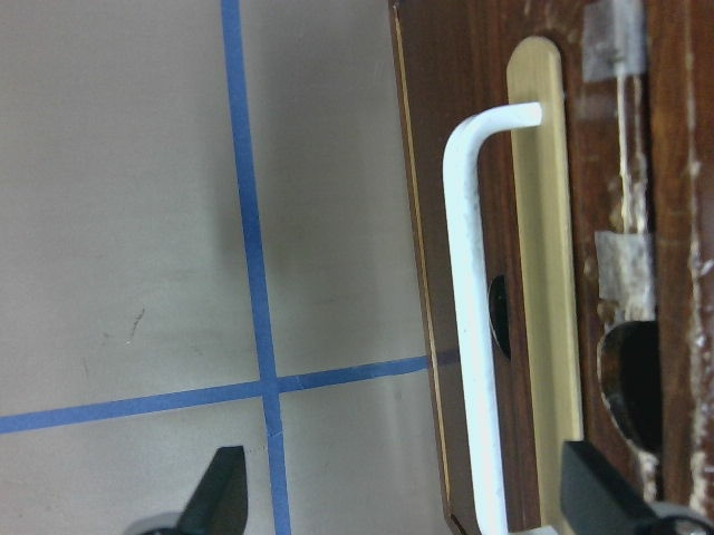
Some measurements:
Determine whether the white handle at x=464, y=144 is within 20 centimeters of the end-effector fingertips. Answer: yes
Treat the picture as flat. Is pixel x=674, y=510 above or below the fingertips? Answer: below
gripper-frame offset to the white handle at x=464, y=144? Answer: 2.1 centimeters to the right; 9.6 centimeters up; 1.5 centimeters forward
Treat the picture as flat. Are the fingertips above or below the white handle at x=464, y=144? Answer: below
